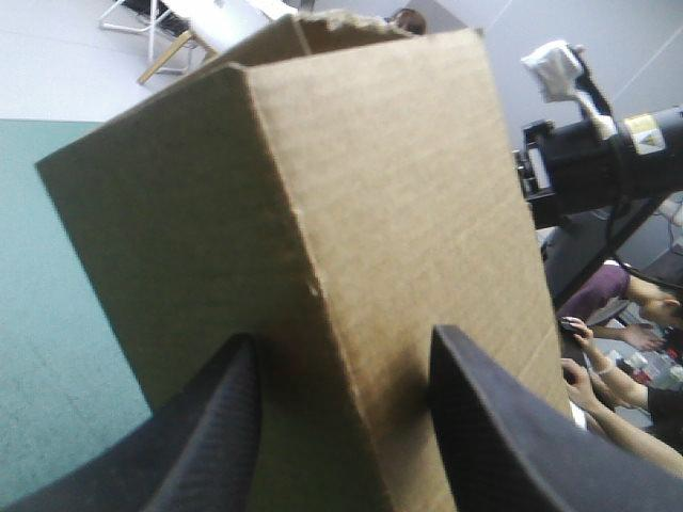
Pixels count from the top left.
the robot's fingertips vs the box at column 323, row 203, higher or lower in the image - lower
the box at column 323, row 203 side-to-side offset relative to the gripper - 4 mm left
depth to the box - 103 mm
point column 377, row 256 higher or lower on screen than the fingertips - higher
